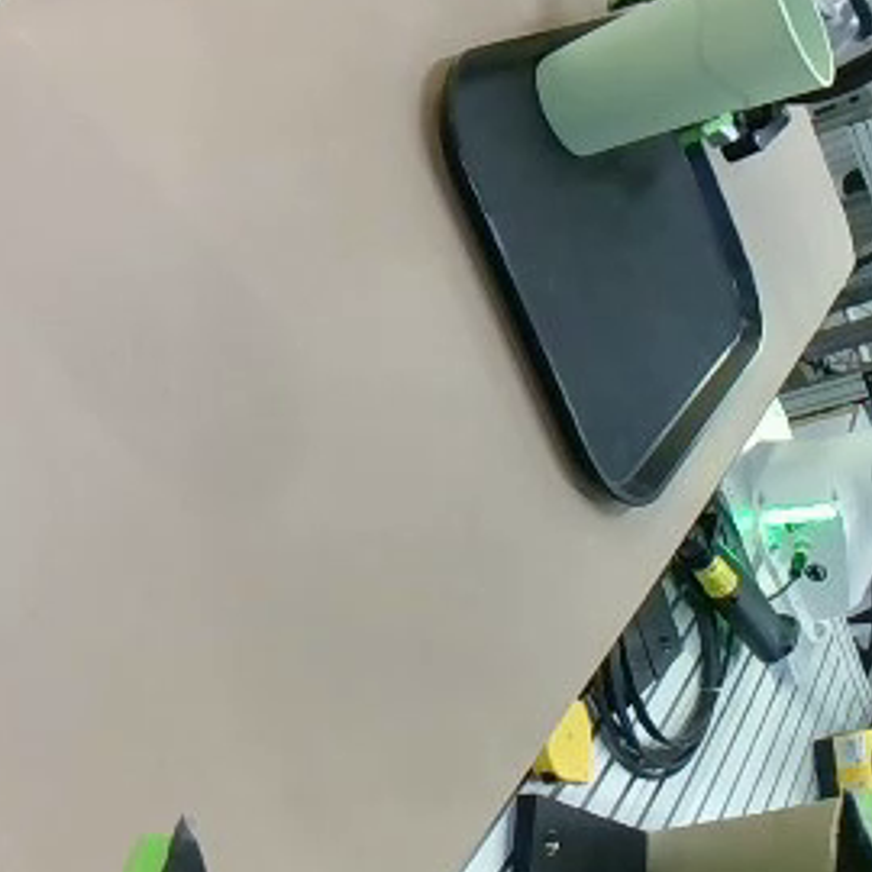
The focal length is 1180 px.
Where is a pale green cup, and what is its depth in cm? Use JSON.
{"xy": [734, 40], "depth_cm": 58.2}
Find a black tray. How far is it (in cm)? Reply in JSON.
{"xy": [618, 256], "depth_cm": 70.8}
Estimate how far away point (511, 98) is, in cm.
64.1
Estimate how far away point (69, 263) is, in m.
0.361
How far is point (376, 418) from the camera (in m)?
0.479
